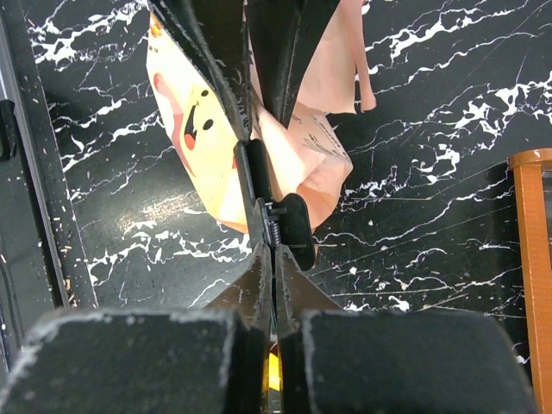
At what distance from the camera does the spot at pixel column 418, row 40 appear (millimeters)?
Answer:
About 348 mm.
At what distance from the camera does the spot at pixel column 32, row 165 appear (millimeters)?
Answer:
About 378 mm.
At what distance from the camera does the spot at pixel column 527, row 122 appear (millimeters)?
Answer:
About 327 mm.
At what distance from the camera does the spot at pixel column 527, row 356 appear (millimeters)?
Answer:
About 299 mm.
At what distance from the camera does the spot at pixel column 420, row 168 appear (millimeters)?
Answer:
About 331 mm.
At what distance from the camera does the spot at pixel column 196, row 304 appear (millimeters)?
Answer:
About 335 mm.
